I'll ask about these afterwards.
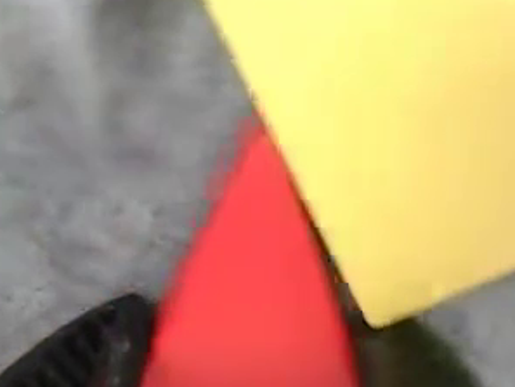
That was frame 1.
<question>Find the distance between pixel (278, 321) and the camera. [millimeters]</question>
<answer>I'd estimate 108 millimetres.</answer>
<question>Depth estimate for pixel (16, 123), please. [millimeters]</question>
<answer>Approximately 98 millimetres.</answer>
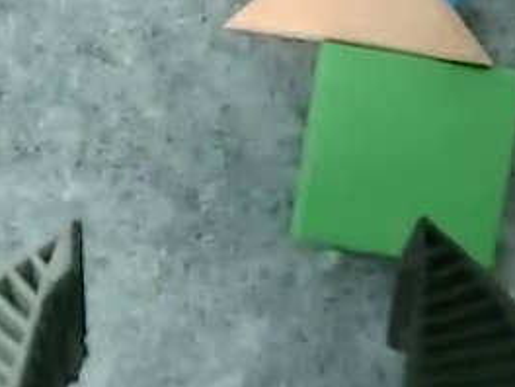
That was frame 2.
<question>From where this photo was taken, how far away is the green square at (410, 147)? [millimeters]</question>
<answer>Looks like 141 millimetres.</answer>
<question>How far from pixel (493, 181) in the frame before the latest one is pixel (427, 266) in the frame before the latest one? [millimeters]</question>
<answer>14 millimetres</answer>
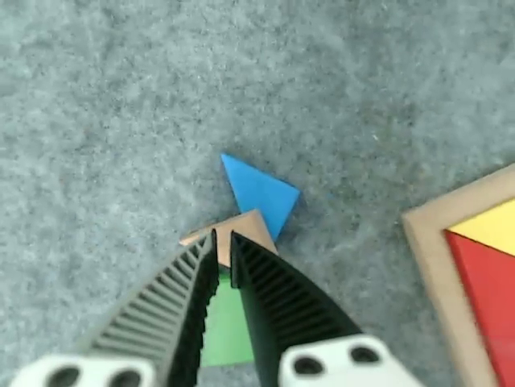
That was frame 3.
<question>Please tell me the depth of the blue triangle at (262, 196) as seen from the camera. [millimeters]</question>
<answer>About 137 millimetres from the camera.</answer>
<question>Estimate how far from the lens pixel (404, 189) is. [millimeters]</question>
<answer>I'd say 140 millimetres.</answer>
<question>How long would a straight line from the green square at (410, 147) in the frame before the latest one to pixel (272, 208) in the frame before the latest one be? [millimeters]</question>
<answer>Around 26 millimetres, point to point.</answer>
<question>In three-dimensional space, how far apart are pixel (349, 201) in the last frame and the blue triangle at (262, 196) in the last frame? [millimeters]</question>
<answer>It's about 34 millimetres.</answer>
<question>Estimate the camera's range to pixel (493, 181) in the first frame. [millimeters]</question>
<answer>Estimated at 101 millimetres.</answer>
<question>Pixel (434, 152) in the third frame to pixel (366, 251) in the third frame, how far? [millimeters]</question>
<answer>About 45 millimetres apart.</answer>
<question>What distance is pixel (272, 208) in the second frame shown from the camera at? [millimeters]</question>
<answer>It's 152 millimetres away.</answer>
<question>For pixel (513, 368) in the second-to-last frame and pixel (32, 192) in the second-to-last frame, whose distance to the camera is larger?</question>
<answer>Pixel (32, 192) in the second-to-last frame is the more distant one.</answer>
